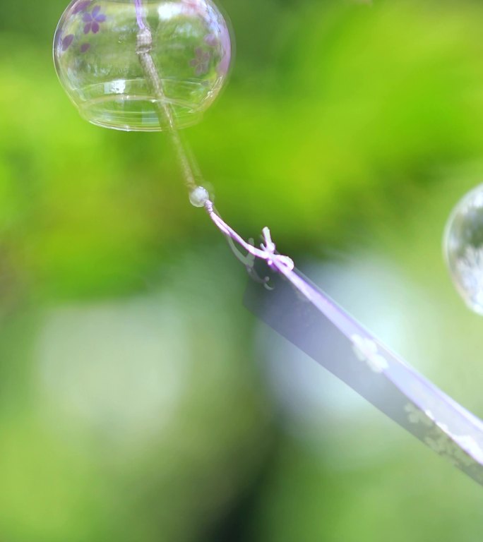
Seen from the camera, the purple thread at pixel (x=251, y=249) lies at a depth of 377mm.
